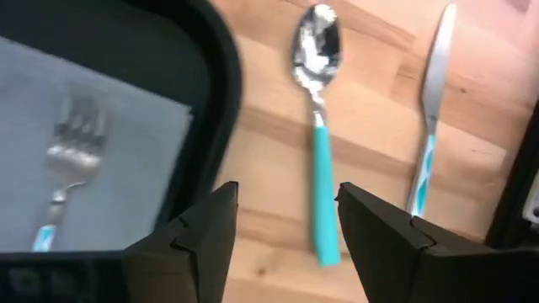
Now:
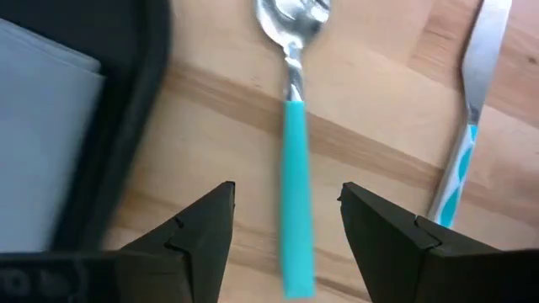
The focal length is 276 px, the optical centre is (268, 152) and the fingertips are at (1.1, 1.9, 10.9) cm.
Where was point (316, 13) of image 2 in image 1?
[332, 67]
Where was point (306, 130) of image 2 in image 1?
[329, 146]
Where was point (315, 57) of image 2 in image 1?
[331, 95]
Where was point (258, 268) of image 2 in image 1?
[298, 249]
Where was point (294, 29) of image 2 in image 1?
[316, 78]
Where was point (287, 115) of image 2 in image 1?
[316, 137]
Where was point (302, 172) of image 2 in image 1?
[327, 176]
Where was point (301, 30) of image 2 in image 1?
[320, 78]
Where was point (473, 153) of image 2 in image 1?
[434, 154]
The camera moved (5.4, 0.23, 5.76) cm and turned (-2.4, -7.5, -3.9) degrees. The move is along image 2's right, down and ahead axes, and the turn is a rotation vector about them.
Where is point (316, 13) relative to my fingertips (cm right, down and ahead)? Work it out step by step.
In image 1: (332, 67)
Lens distortion: small
Without the rotation = (332, 67) rotated by (2.4, 7.5, 3.9) degrees = (379, 56)
Parallax in x = 379 - 316 = 63 px
Pixels from centre = 379 - 268 = 111 px
Depth = (focal length · move right - pixels from centre · move ahead) / parallax = (276 · 5.4 - 111 · 5.76) / 63 = (1490.4 - 639.36) / 63 = 851.04 / 63 = 13.5 cm
Right of the camera = (x - centre x) · depth / focal length = (316 - 268) · 13.5 / 276 = 2.3 cm
Down from the camera = (y - centre y) · depth / focal length = (13 - 152) · 13.5 / 276 = -6.8 cm
Offset = (right, down, depth) - fingertips = (2.3, -6.8, 13.5) - (1.1, 1.9, 10.9) = (1.2, -8.7, 2.6) cm
Between the fingers? no
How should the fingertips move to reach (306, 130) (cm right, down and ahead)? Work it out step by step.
In image 1: (329, 146)
Lens distortion: small
Without the rotation = (329, 146) rotated by (2.4, 7.5, 3.9) degrees = (369, 140)
Parallax in x = 369 - 306 = 63 px
Pixels from centre = 369 - 268 = 101 px
Depth = (focal length · move right - pixels from centre · move ahead) / parallax = (276 · 5.4 - 101 · 5.76) / 63 = (1490.4 - 581.76) / 63 = 908.64 / 63 = 14.4 cm
Right of the camera = (x - centre x) · depth / focal length = (306 - 268) · 14.4 / 276 = 2.0 cm
Down from the camera = (y - centre y) · depth / focal length = (130 - 152) · 14.4 / 276 = -1.1 cm
Offset = (right, down, depth) - fingertips = (2.0, -1.1, 14.4) - (1.1, 1.9, 10.9) = (0.9, -3.0, 3.5) cm
Between the fingers? no
